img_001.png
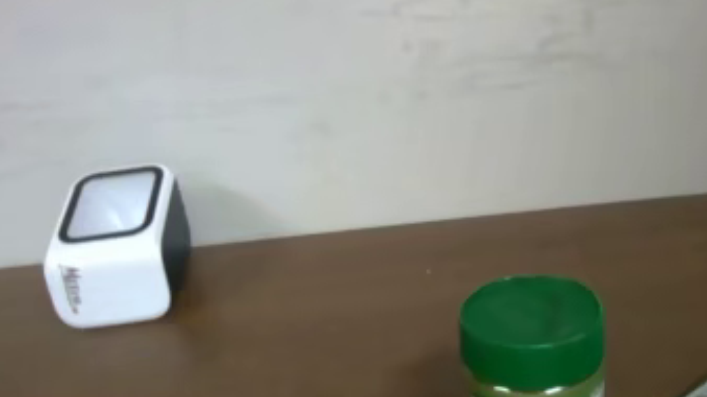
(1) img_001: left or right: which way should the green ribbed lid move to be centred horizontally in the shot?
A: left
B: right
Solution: A
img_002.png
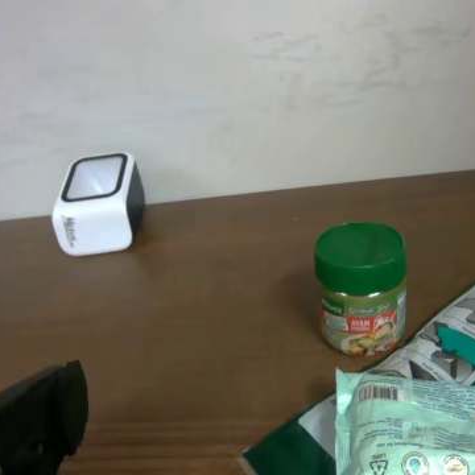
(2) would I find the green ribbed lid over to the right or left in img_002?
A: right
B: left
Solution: A
